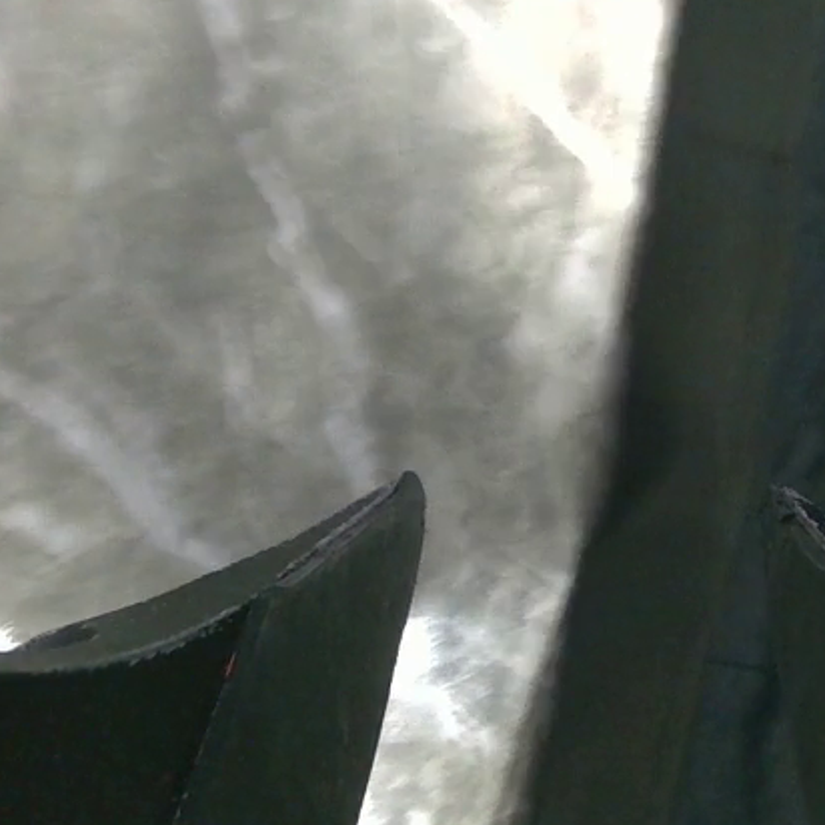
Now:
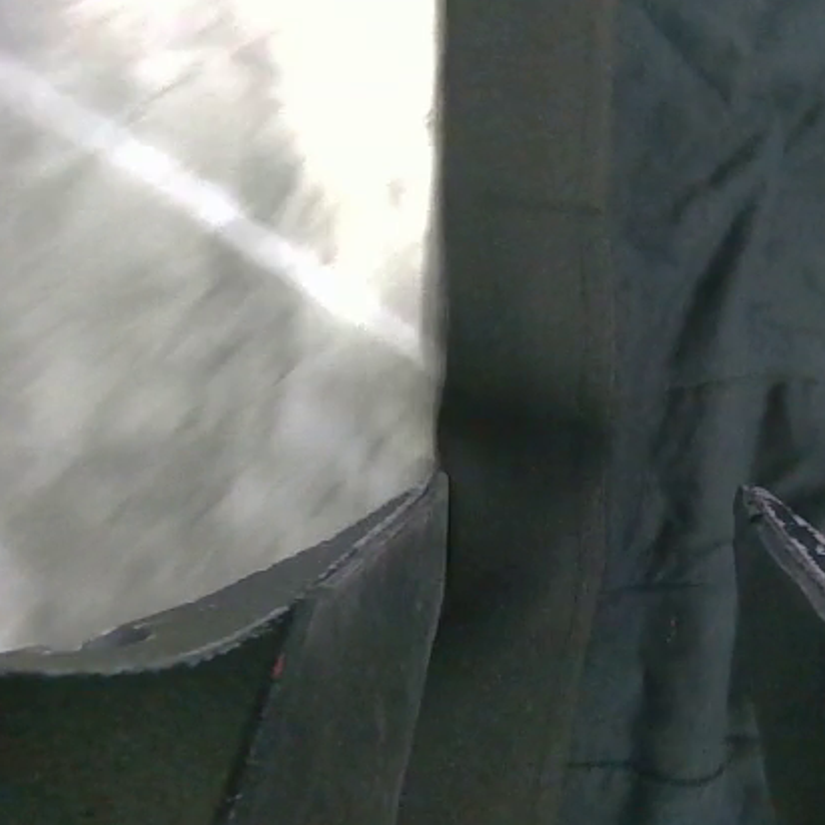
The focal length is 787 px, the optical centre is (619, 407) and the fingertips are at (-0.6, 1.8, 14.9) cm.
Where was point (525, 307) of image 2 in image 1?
[712, 243]
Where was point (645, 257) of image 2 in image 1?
out of view
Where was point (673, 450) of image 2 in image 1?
out of view
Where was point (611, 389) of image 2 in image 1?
[779, 325]
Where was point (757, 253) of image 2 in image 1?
out of view
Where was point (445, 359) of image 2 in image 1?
[635, 289]
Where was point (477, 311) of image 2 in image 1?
[669, 244]
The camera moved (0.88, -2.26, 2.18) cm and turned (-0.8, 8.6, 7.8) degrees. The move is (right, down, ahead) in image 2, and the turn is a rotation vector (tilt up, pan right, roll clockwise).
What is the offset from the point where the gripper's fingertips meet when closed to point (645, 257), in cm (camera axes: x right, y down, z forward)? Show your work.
Same point in image 1: out of view, so can't triangulate
Estimated depth ~ 18.3 cm
Right of the camera = (x - centre x) * depth / focal length = (645 - 619) * 18.3 / 787 = 0.6 cm
Down from the camera = (y - centre y) * depth / focal length = (257 - 407) * 18.3 / 787 = -3.5 cm
From the fingertips = (right, down, depth) - fingertips = (0.6, -3.5, 18.3) - (-0.6, 1.8, 14.9) = (1.2, -5.3, 3.4) cm
Between the fingers? no
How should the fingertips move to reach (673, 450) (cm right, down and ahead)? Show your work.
Same point in image 1: out of view, so can't triangulate
Estimated depth ~ 19.1 cm
Right of the camera = (x - centre x) * depth / focal length = (673 - 619) * 19.1 / 787 = 1.3 cm
Down from the camera = (y - centre y) * depth / focal length = (450 - 407) * 19.1 / 787 = 1.0 cm
From the fingertips = (right, down, depth) - fingertips = (1.3, 1.0, 19.1) - (-0.6, 1.8, 14.9) = (1.9, -0.8, 4.2) cm
Between the fingers? no
